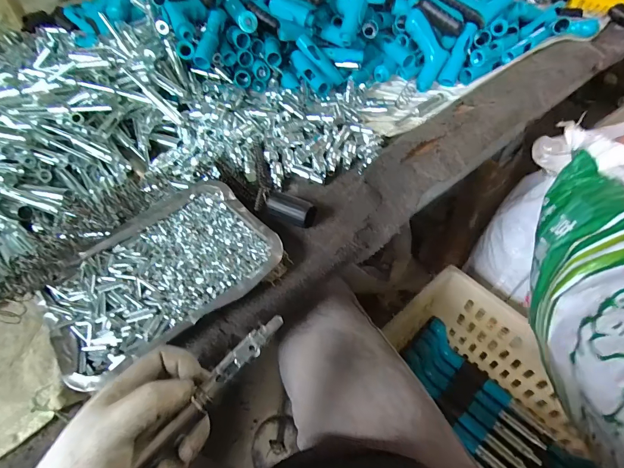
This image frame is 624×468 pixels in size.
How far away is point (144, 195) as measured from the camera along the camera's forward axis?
0.506 metres

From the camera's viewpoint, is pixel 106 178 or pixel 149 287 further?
pixel 106 178

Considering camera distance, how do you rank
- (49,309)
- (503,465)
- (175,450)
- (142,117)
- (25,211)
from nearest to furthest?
(175,450) < (49,309) < (25,211) < (142,117) < (503,465)

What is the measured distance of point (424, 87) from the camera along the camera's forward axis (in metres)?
0.685

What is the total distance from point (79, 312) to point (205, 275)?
137 millimetres

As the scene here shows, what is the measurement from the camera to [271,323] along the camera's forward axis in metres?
0.302

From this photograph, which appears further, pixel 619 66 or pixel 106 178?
pixel 619 66

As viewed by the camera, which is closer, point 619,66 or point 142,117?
point 142,117

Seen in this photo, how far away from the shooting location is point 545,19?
75.3 cm

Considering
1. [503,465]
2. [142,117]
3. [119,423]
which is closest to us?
[119,423]

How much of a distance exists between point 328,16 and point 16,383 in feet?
2.508

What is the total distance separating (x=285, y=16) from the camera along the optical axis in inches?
26.21

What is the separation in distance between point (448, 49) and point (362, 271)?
52.2 cm

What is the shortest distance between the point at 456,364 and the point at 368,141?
617mm

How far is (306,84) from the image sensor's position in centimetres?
67.7

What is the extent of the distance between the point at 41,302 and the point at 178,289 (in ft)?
0.487

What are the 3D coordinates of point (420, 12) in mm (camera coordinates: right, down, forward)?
(204, -419, 660)

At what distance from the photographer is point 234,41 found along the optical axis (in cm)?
68.1

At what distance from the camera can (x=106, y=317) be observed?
0.376m

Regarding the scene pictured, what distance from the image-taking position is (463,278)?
72.5 cm

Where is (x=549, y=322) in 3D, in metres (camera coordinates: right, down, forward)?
(0.293, 0.109, 0.432)

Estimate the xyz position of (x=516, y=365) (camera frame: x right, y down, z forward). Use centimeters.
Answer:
(43.3, 27.8, 74.1)

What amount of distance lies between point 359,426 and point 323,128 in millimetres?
439
